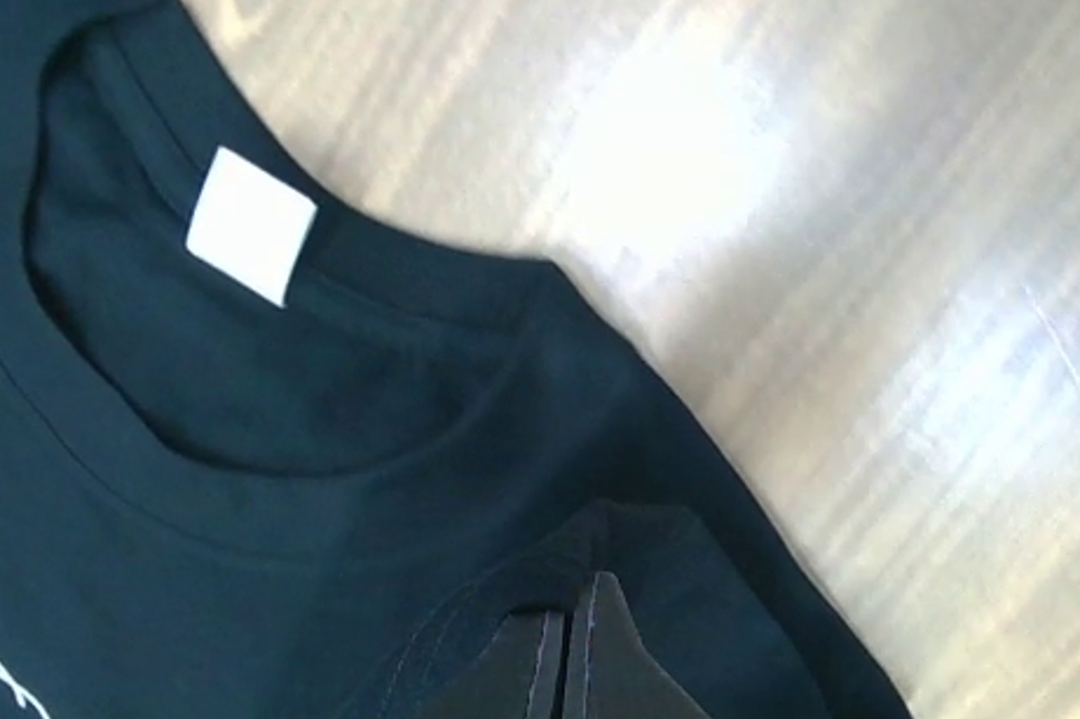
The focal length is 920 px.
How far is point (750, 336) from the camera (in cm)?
23.4
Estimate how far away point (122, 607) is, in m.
0.271
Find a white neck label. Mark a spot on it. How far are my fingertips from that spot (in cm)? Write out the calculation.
Where the fingertips would meet: pixel (575, 597), depth ≈ 14.9 cm
White neck label: pixel (247, 226), depth ≈ 22.3 cm
Forward = object depth - fingertip depth = 22.3 - 14.9 = 7.4 cm
Right of the fingertips ≈ -8.3 cm
Down from the fingertips ≈ -8.1 cm
Straight-line distance = √(forward² + right² + down²) = √(7.4² + (-8.3)² + (-8.1)²) = 13.8 cm
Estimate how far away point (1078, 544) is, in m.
0.237
